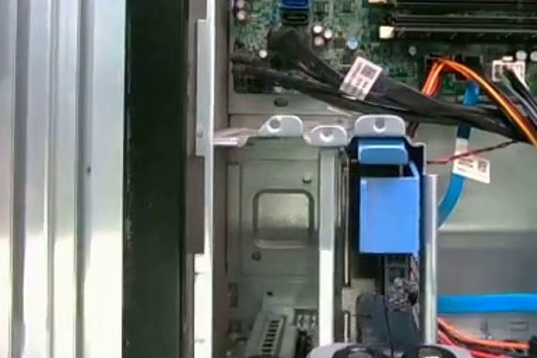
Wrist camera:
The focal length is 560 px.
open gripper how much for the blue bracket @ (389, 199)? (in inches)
My estimate is 0.9 inches.

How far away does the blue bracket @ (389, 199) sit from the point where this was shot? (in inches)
I'd say 7.6 inches.

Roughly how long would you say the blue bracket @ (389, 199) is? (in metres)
That's around 0.040 metres.

